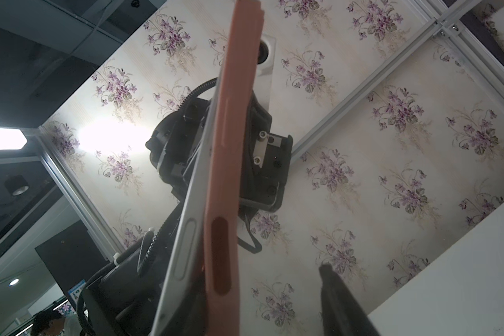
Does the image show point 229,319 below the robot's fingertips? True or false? True.
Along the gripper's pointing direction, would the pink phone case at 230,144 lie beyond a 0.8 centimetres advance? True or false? True.
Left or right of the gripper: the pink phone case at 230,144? left
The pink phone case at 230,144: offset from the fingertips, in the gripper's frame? 1.2 centimetres to the left, 4.3 centimetres up, 1.8 centimetres forward.
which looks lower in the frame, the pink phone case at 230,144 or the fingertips The fingertips.
